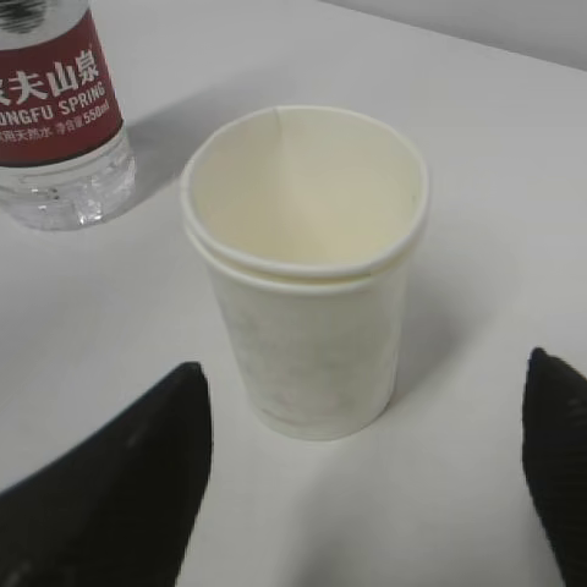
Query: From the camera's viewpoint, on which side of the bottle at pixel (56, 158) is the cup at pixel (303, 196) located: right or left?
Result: right
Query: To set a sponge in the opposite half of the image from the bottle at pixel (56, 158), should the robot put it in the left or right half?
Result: right
